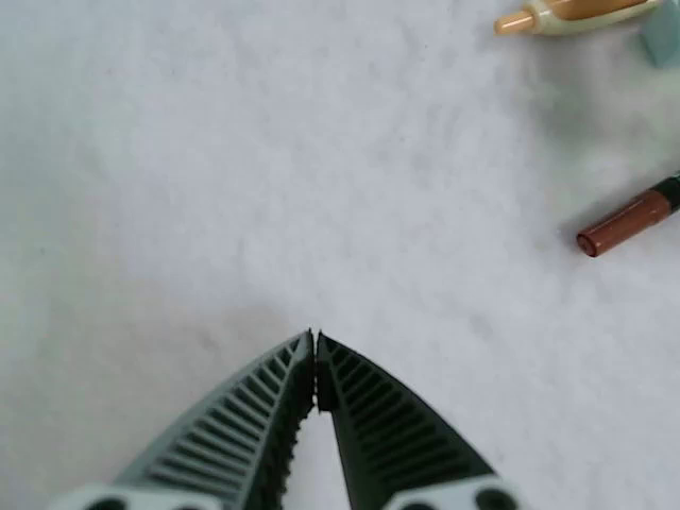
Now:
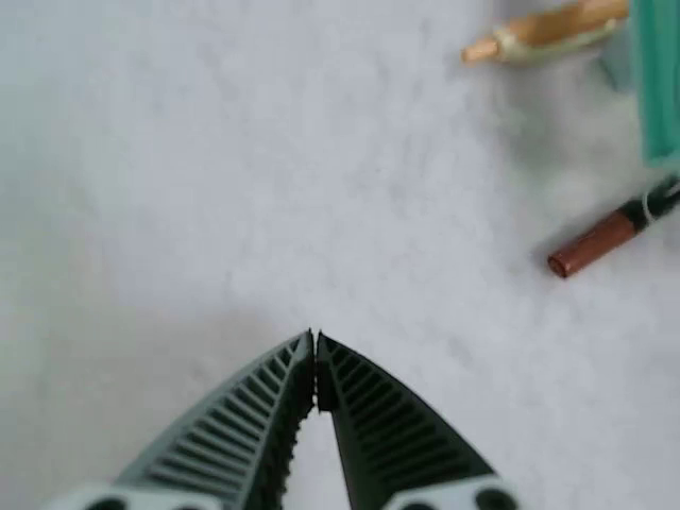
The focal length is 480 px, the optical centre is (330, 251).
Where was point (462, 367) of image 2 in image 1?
[483, 344]
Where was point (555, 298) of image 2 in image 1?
[582, 276]
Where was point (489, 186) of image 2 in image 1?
[518, 158]
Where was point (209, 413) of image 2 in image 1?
on the gripper
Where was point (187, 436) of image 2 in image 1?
on the gripper
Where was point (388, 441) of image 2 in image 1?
on the gripper
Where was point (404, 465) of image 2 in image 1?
on the gripper
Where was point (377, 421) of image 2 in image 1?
on the gripper
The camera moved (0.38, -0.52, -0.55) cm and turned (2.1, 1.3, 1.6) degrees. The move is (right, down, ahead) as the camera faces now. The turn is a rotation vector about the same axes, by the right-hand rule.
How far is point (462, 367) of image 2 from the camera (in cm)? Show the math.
In image 1: (483, 344)
Lens distortion: small
Corrected for the turn = (483, 344) rotated by (-2.1, -1.3, -1.6) degrees = (475, 357)
Parallax in x = 475 − 462 = 13 px
Pixels from centre = 475 − 330 = 145 px
Depth = (focal length × move right − pixels from centre × move ahead) / parallax = (480 × 0.38 − 145 × (-0.55)) / 13 = (182.4 − (-79.75)) / 13 = 262.15 / 13 = 20.2 cm
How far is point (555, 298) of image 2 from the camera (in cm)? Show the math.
In image 1: (582, 276)
Lens distortion: small
Corrected for the turn = (582, 276) rotated by (-2.1, -1.3, -1.6) degrees = (570, 286)
Parallax in x = 570 − 555 = 15 px
Pixels from centre = 570 − 330 = 240 px
Depth = (focal length × move right − pixels from centre × move ahead) / parallax = (480 × 0.38 − 240 × (-0.55)) / 15 = (182.4 − (-132)) / 15 = 314.4 / 15 = 21.0 cm
